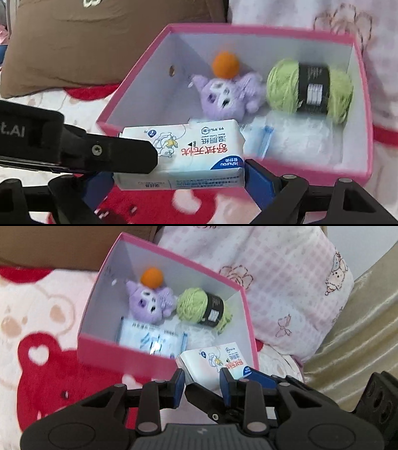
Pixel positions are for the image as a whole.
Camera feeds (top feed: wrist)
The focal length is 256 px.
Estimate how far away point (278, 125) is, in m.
0.31
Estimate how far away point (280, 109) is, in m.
0.32
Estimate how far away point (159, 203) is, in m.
0.31
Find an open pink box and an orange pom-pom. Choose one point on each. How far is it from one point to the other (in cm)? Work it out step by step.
Open pink box: pixel (365, 109), depth ~ 20.4 cm
Orange pom-pom: pixel (225, 64), depth ~ 37.2 cm
Difference in the image plane ~ 13.4 cm
Depth difference = 37.2 - 20.4 = 16.8 cm
Straight-line distance = sqrt(difference in the image plane**2 + depth difference**2) = sqrt(13.4**2 + 16.8**2) = 21.5 cm
